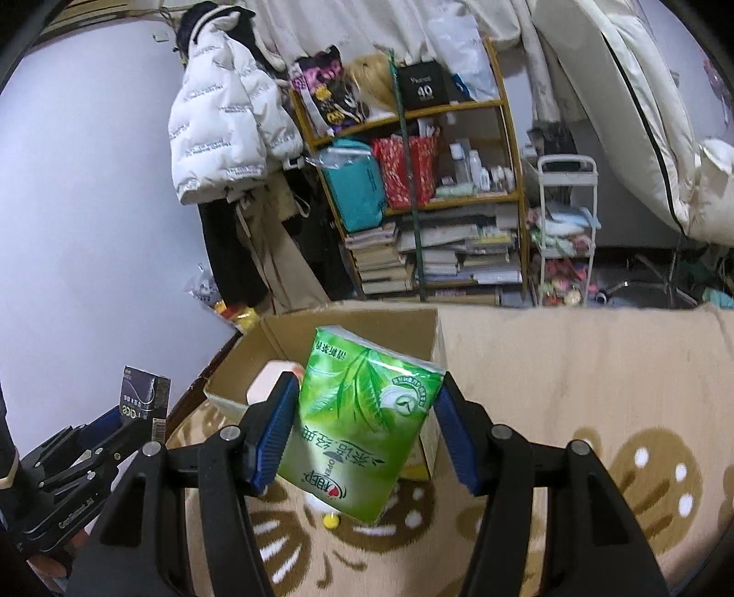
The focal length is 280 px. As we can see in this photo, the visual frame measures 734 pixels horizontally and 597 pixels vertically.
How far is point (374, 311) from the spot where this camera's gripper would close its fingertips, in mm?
186

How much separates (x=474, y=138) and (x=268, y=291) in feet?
3.375

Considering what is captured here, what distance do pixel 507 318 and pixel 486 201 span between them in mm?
607

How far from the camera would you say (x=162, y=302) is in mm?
945

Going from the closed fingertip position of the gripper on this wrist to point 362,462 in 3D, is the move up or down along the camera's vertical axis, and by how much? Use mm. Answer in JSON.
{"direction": "down", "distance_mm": 23}

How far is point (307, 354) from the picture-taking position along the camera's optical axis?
0.391 metres

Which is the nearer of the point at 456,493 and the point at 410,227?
the point at 456,493

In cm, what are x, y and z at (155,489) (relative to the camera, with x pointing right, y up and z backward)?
(-5.4, -4.7, -4.5)

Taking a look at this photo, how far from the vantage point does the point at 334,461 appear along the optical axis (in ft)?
0.321

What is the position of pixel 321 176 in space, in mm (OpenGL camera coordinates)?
(-155, 456, -922)

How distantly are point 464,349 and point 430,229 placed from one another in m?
0.729

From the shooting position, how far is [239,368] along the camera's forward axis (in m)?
0.330

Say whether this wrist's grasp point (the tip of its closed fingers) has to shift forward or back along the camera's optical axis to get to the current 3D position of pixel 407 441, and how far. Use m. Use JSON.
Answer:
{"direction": "back", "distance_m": 0.035}

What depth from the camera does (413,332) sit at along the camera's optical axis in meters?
0.310

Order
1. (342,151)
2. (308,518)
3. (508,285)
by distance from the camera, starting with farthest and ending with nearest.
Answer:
(508,285)
(342,151)
(308,518)

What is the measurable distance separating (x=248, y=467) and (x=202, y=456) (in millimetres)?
14

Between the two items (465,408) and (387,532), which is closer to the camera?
(465,408)

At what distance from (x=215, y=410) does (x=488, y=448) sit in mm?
480

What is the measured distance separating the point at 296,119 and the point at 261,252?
522mm

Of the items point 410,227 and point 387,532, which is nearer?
point 387,532

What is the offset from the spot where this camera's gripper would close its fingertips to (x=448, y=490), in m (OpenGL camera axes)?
(0.080, -0.144, -0.096)

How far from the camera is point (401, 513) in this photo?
0.220 meters

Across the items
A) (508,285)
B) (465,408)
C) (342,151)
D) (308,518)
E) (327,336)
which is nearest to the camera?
(465,408)

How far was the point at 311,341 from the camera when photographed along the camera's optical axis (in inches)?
14.66

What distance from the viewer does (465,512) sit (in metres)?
0.201

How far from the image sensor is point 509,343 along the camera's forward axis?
354 millimetres

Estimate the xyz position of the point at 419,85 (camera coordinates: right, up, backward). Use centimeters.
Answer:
(16.7, 68.7, -67.7)
